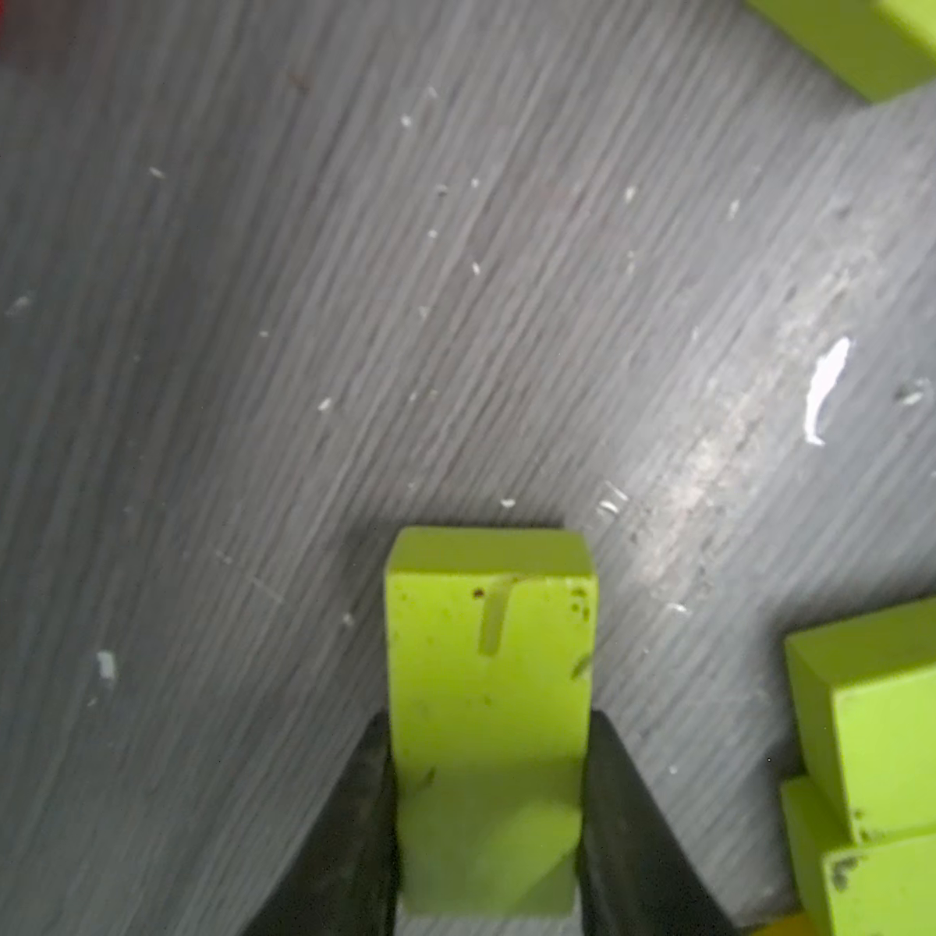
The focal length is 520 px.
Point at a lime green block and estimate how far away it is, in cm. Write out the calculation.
Position in the image: (489, 593)
Edges: (390, 720), (588, 724)
Size in the image = √((588 - 390)² + (724 - 720)²) = 198 px
Physical size ≈ 2.9 cm
Distance = focal length × physical size / size in the image = 520 × 2.9 / 198 = 7.6 cm
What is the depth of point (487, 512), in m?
0.086
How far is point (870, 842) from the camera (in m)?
0.085
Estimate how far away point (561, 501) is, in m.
0.085
